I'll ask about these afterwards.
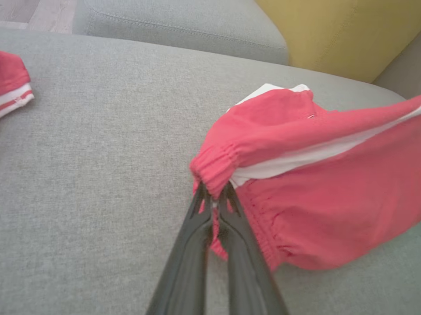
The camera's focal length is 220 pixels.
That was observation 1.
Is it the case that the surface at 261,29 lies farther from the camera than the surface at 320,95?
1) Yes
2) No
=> 1)
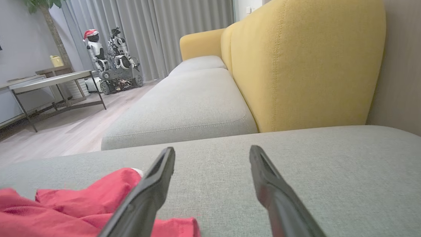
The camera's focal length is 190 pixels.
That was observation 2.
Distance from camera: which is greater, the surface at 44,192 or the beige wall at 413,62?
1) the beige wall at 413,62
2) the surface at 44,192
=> 1)
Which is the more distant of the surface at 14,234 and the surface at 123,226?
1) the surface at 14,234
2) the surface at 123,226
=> 1)
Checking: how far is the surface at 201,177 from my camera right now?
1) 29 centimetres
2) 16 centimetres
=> 1)
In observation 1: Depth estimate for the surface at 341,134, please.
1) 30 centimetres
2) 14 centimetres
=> 2)
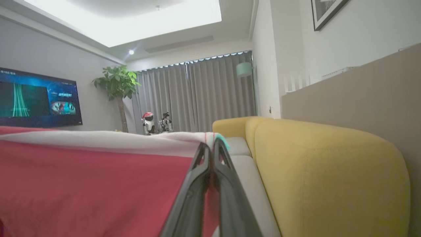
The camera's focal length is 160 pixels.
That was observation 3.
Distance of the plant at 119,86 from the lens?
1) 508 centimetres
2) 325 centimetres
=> 2)
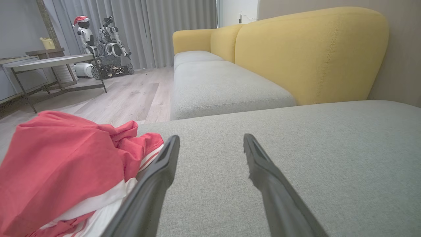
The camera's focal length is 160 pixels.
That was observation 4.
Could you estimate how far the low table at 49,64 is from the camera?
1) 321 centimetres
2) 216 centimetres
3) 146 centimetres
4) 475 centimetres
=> 3)
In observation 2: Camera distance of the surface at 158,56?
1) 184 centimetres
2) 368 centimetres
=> 2)
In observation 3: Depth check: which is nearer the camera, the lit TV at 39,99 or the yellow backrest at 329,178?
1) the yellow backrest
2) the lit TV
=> 1)
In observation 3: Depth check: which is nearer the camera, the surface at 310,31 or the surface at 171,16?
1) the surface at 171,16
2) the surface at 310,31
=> 2)
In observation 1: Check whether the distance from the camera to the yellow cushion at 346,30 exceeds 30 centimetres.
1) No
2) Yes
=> 2)
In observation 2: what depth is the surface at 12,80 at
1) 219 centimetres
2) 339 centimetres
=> 1)
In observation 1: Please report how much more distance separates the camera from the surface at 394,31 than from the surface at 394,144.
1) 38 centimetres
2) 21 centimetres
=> 1)
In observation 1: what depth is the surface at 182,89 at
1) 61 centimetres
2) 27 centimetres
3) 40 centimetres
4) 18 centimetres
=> 2)
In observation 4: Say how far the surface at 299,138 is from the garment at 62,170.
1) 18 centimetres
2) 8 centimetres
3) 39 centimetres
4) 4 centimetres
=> 3)
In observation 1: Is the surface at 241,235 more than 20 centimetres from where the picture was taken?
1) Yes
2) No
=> 2)
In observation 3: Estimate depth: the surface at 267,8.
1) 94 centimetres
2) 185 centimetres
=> 2)
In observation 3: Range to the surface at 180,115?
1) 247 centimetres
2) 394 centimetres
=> 2)
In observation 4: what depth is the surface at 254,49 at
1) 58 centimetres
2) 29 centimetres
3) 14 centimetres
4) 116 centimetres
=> 4)
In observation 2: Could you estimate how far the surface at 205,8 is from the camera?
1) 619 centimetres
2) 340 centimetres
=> 2)
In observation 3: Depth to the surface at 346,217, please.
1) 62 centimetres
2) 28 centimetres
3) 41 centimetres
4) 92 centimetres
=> 3)
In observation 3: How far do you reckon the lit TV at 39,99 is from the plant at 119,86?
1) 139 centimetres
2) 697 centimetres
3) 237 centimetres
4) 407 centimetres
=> 1)
